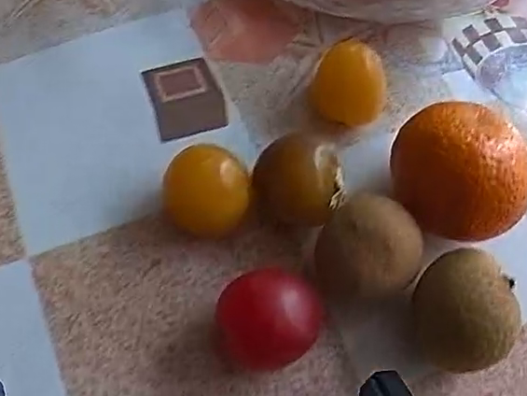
Q1. Planning a pinch grasp on the brown fruit located at [297, 175]: how wide is it?
A1. roughly 0.021 metres

Q2. Width of the red cherry tomato located at [270, 314] please.
A2. About 0.023 metres across.

Q3. I'd like the distance from the camera to the kiwi located at [467, 318].
A3. 0.111 metres from the camera.

